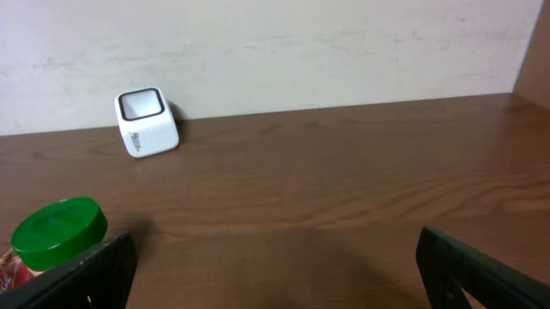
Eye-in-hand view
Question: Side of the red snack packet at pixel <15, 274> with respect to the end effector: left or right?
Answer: left

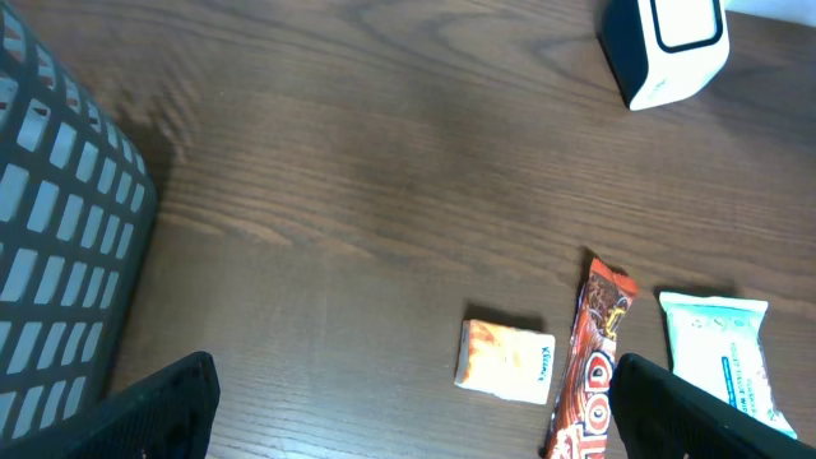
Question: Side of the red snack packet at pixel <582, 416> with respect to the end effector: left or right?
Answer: right

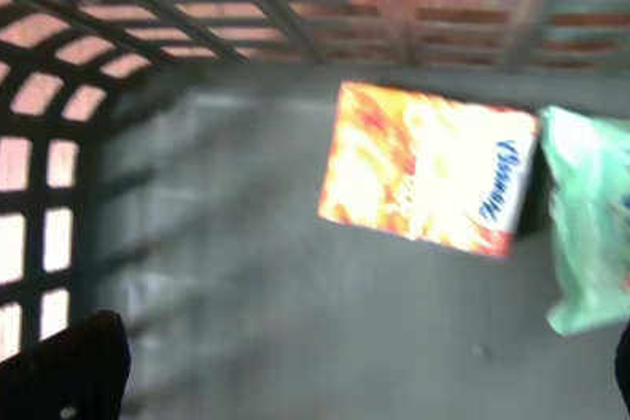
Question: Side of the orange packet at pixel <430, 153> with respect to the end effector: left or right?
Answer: right

